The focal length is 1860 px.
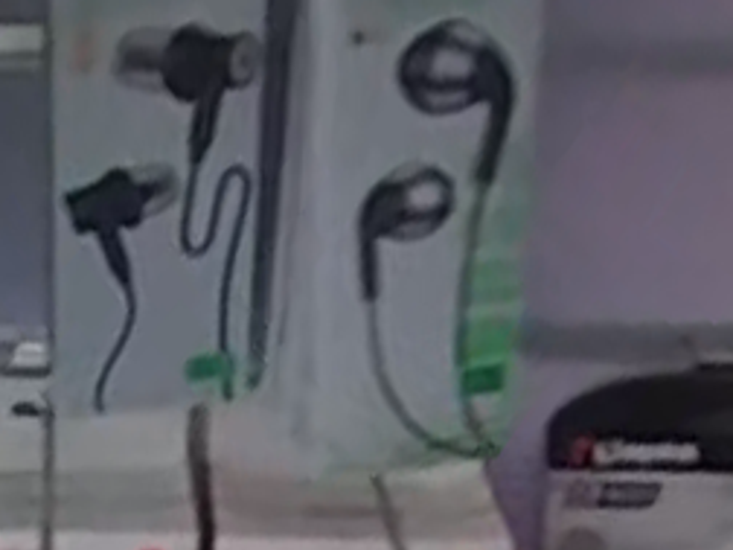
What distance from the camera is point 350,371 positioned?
532 millimetres

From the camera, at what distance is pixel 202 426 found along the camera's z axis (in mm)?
604

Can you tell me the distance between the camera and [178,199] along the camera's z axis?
525mm

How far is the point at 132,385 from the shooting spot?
22.03 inches

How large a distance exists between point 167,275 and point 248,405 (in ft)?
0.21

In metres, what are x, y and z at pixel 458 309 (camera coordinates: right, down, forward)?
(0.025, 0.009, 0.521)

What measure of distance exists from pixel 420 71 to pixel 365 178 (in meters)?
0.03

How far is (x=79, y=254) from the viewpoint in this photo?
52.8 centimetres

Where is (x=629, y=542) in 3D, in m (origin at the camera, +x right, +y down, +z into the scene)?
(0.088, 0.090, 0.648)

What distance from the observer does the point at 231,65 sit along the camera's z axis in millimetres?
505

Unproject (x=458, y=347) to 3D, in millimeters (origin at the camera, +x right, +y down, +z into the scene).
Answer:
(25, 20, 529)

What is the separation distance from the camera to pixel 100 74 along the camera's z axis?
49.8 cm

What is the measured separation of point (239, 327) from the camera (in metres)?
0.56

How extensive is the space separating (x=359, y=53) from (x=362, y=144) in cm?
2.6

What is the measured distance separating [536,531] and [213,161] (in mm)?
196

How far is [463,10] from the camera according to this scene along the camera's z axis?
0.48 metres

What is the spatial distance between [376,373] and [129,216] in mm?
83
